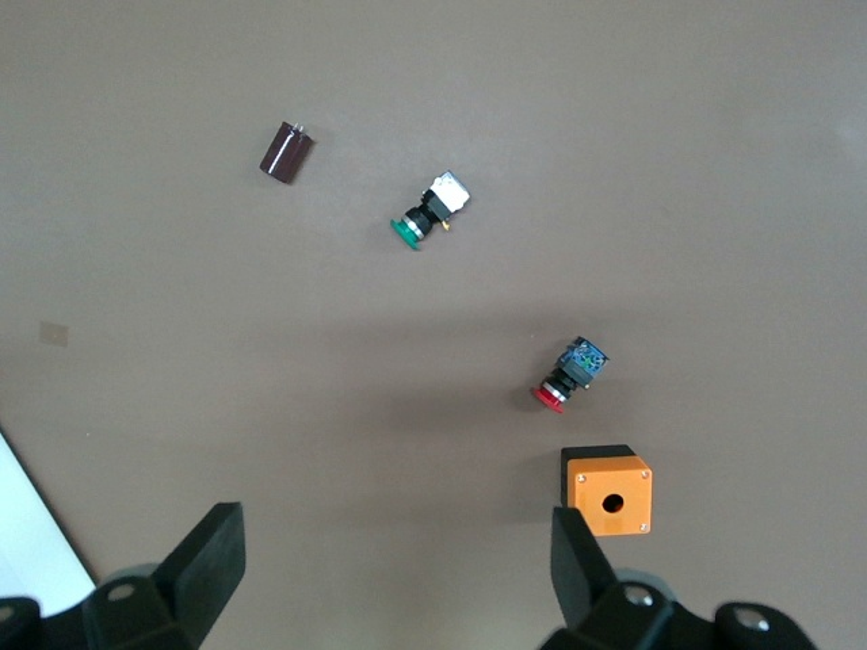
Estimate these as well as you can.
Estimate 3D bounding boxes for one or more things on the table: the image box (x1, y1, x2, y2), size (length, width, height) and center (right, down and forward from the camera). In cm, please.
dark brown cylinder: [260, 122, 314, 184]; [5.2, 3.1, 2.6]; [-14.2, -16.8, 51.1] cm

